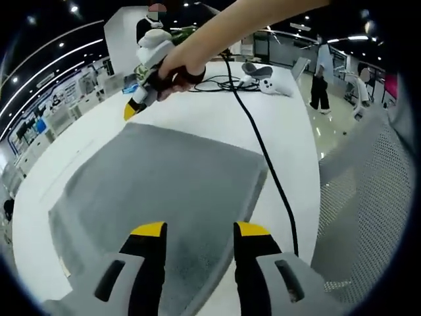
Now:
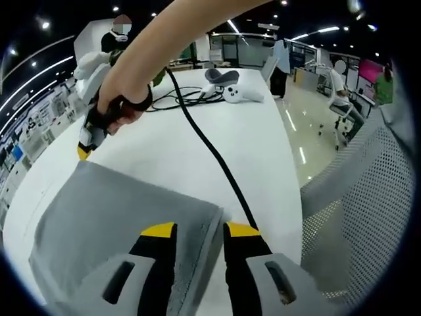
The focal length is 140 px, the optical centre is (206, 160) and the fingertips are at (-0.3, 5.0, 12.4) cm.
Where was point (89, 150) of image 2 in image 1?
[137, 109]
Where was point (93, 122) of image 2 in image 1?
[151, 83]
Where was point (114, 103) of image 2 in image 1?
[173, 72]
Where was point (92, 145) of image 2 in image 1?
[143, 104]
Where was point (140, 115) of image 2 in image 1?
[190, 88]
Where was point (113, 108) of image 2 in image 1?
[170, 76]
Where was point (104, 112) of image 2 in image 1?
[164, 78]
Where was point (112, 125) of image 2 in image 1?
[168, 90]
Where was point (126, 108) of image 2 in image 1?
[180, 79]
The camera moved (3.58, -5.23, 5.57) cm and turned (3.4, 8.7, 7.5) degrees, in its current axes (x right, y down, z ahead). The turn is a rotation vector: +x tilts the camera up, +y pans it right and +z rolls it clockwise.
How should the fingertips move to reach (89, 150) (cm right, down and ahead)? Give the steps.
In image 1: (137, 109)
Lens distortion: too large to triangulate
Depth: about 18.7 cm
Right of the camera: about -21.2 cm
Down from the camera: about -1.8 cm
From the fingertips = (right, down, depth) - fingertips = (-21.2, -1.8, 18.7) - (-0.3, 5.0, 12.4) = (-20.9, -6.8, 6.3) cm
Is that point where the fingertips would close? no
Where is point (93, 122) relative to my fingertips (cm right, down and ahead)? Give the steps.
In image 1: (151, 83)
Lens distortion: too large to triangulate
Depth: about 15.6 cm
Right of the camera: about -17.1 cm
Down from the camera: about -5.7 cm
From the fingertips = (right, down, depth) - fingertips = (-17.1, -5.7, 15.6) - (-0.3, 5.0, 12.4) = (-16.8, -10.7, 3.2) cm
Is that point where the fingertips would close? no
